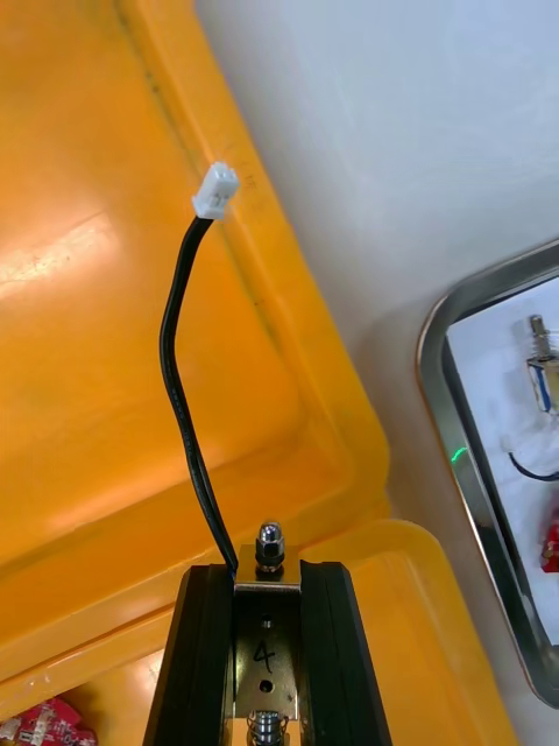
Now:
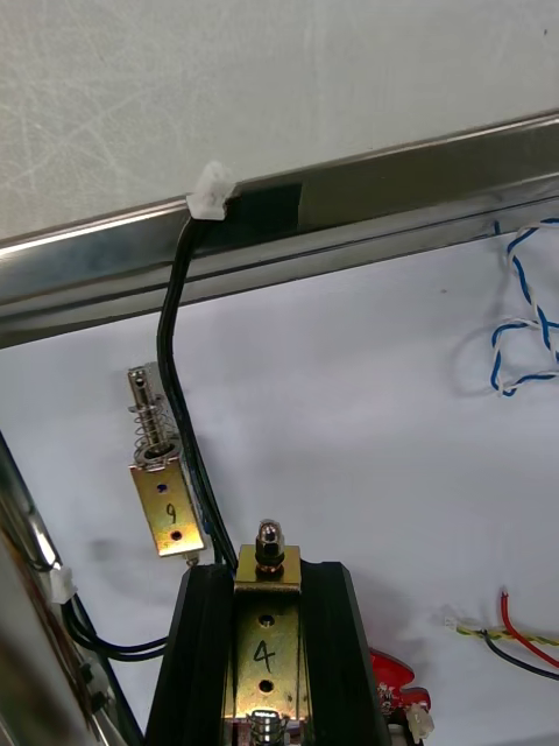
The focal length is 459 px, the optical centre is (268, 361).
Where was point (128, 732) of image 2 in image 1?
[517, 563]
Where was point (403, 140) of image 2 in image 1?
out of view
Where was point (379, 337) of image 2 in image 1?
out of view
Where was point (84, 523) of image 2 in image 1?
[495, 417]
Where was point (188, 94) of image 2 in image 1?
[542, 181]
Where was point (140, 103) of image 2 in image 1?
[521, 188]
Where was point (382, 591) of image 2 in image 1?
out of view
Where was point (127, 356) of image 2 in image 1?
[519, 314]
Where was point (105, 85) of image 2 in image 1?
[505, 184]
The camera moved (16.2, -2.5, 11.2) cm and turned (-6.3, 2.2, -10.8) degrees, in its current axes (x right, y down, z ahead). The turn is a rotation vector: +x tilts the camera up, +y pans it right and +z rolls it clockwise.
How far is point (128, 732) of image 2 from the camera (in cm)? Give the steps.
Match in image 1: (517, 563)
Lens distortion: too large to triangulate
Estimated depth ≈ 16.4 cm
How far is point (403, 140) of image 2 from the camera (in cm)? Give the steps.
Match in image 1: out of view, so can't triangulate
Estimated depth ≈ 11.1 cm
